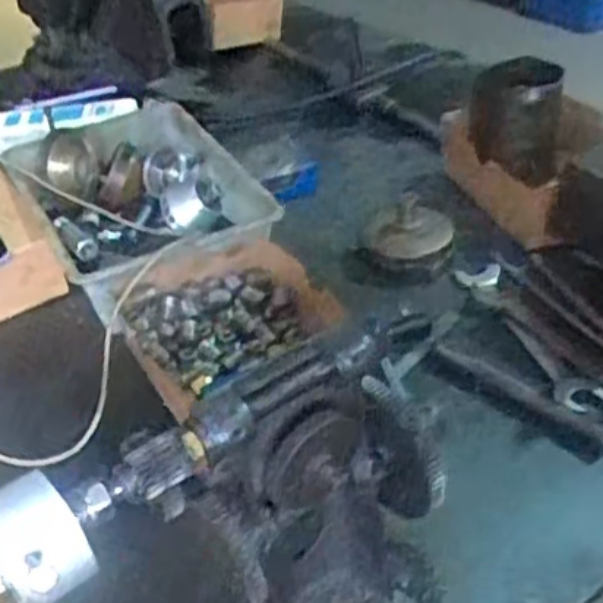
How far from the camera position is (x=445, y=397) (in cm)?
60.7

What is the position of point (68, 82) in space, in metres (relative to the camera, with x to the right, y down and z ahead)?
(-0.277, -0.259, 1.054)

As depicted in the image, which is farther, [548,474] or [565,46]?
[565,46]

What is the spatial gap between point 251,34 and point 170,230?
1.537ft

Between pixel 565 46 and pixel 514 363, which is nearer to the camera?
pixel 514 363

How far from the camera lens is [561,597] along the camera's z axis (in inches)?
19.31

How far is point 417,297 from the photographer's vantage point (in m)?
0.712

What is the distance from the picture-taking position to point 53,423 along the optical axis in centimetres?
72.5

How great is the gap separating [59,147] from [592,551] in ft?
1.825

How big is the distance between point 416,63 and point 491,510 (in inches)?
23.90

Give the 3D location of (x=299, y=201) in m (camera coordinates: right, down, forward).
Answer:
(-0.002, -0.092, 0.820)

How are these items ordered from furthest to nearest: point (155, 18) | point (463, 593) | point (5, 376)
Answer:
point (155, 18), point (5, 376), point (463, 593)

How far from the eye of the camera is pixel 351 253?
731 mm

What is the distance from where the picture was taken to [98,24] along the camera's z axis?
3.303 ft

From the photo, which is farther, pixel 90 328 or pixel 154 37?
pixel 154 37

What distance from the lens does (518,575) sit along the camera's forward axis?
500 millimetres

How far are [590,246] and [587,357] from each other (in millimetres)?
130

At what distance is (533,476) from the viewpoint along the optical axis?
0.553m

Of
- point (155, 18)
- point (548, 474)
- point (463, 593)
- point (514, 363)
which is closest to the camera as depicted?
point (463, 593)

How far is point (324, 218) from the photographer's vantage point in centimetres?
80.9

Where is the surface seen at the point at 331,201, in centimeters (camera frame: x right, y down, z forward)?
(2.7, -9.2, 82.4)

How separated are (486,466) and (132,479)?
276 millimetres

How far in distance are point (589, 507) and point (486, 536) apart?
0.070 metres
